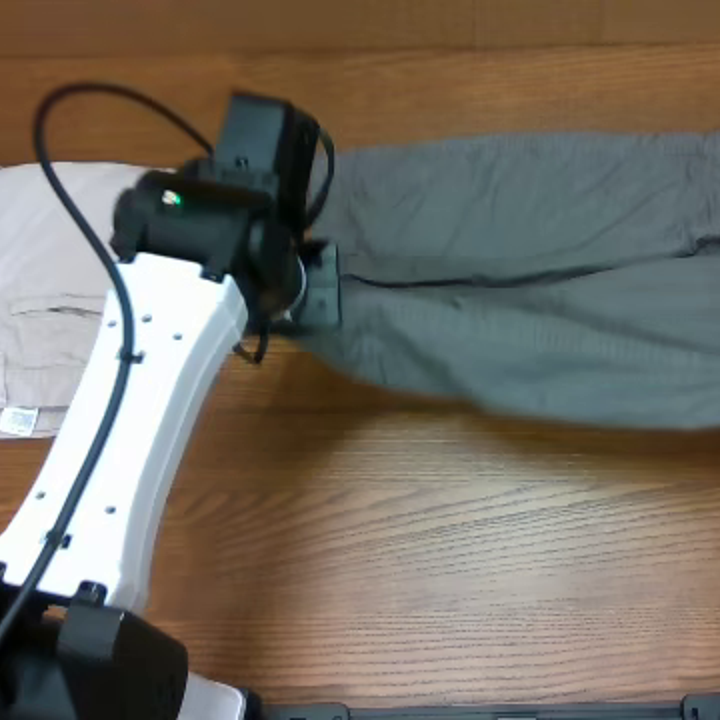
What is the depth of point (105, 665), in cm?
38.9
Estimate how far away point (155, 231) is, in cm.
48.3
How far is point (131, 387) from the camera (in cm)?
44.4
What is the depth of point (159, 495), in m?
0.456
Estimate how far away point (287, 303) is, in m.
0.635
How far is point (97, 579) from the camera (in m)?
0.404
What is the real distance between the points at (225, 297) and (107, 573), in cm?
14.9
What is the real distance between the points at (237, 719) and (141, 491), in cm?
30.6
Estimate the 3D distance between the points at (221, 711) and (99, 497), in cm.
28.7
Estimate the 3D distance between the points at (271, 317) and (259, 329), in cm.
2.7
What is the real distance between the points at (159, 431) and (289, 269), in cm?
18.5
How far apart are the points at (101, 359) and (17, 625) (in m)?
0.142
